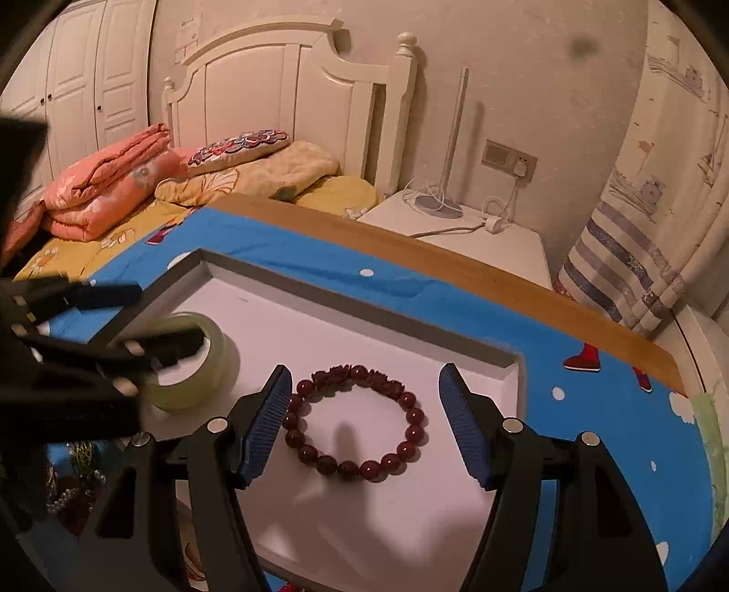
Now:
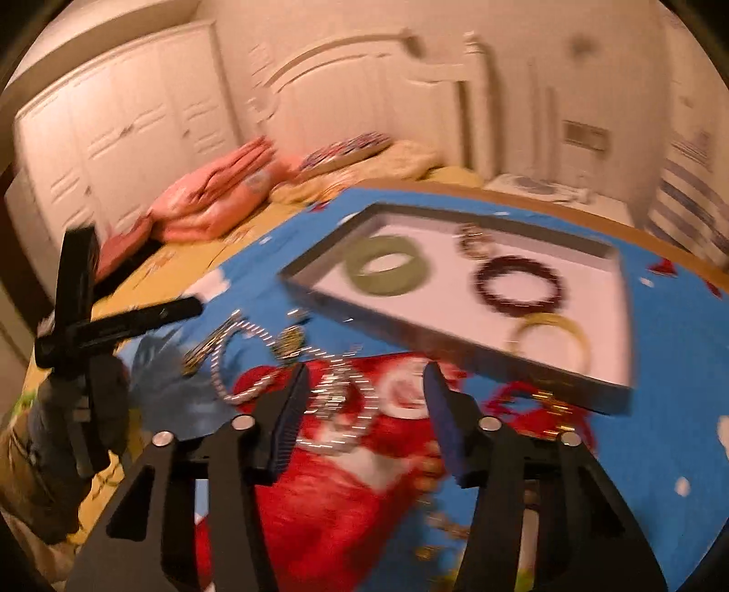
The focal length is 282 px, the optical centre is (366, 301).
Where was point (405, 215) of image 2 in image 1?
[232, 271]
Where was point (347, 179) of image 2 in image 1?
[230, 183]
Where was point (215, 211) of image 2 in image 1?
[95, 208]
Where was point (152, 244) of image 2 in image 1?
[41, 237]
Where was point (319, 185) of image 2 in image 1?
[202, 185]
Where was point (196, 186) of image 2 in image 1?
[81, 178]
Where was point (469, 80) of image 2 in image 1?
[389, 84]
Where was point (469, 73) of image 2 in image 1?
[392, 77]
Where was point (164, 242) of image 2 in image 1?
[52, 235]
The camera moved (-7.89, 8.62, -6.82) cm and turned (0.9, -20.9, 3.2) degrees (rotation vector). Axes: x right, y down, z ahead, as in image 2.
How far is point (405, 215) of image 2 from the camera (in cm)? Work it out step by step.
Same point in image 1: (232, 271)
Lens distortion: too large to triangulate
Depth ≈ 33.1 cm
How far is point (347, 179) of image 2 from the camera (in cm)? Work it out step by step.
Same point in image 1: (230, 183)
Lens distortion: too large to triangulate
Depth ≈ 85.7 cm
